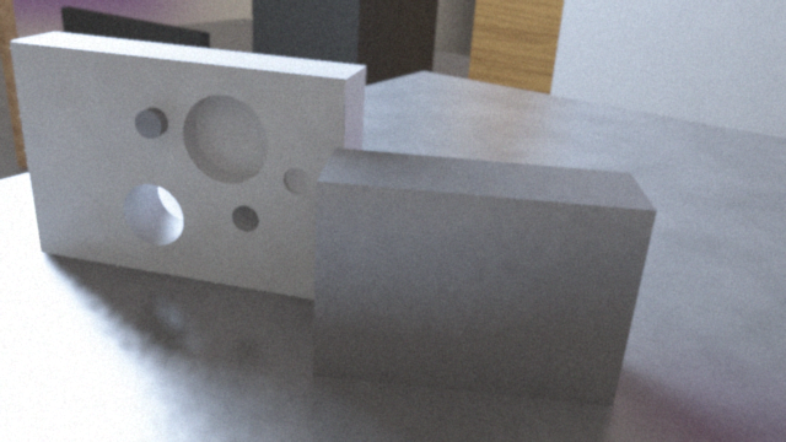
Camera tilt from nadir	67 degrees
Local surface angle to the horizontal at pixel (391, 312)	90 degrees
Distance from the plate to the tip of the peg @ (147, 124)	0.7 cm
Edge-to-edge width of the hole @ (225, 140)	4.8 cm
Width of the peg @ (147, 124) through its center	1.5 cm
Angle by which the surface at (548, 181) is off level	0 degrees
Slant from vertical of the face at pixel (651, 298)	90 degrees
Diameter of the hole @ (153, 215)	3.7 cm
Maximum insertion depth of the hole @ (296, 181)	0.4 cm
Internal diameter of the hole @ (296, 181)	1.5 cm
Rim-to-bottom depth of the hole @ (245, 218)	1.9 cm
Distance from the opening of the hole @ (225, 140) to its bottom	1.4 cm
